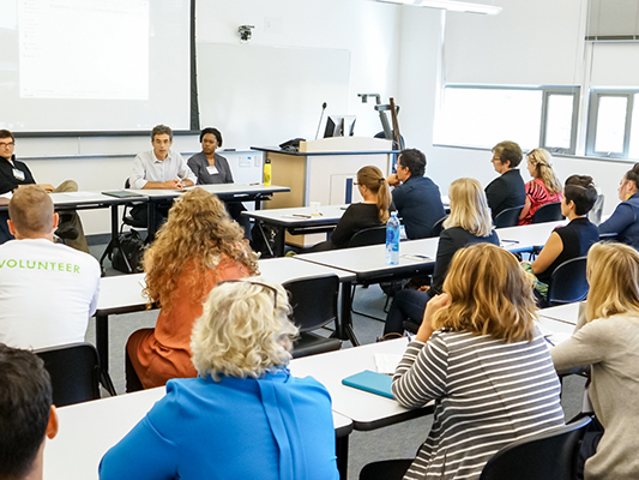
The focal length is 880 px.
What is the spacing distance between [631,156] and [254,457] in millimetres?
8200

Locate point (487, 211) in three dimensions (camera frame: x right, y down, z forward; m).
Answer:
(0.87, -0.15, 4.55)

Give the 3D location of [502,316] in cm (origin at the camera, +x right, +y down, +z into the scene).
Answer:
(50, 21, 237)

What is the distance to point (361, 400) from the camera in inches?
105

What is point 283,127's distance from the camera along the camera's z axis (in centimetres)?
996

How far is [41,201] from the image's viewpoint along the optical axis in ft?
10.4

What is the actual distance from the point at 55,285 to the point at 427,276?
8.80ft

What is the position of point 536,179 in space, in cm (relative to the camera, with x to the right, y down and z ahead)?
(170, -47, 685)

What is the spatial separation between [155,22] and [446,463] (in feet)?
23.3

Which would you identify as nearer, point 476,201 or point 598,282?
point 598,282

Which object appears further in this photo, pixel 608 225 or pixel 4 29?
pixel 4 29

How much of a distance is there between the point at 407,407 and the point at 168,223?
123 centimetres

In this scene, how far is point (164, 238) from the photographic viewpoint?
326 centimetres

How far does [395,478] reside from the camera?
256 cm

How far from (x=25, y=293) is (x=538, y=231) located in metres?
4.07

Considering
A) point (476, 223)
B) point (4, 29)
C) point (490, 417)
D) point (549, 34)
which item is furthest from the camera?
point (549, 34)

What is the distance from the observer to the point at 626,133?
9.09 m

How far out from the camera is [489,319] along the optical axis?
2377 millimetres

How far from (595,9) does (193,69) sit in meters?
4.18

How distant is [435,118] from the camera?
1081 centimetres

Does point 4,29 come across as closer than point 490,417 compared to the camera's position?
No

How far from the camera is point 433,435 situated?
97.9 inches

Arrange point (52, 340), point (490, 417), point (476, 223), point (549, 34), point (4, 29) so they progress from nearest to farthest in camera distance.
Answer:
point (490, 417), point (52, 340), point (476, 223), point (4, 29), point (549, 34)
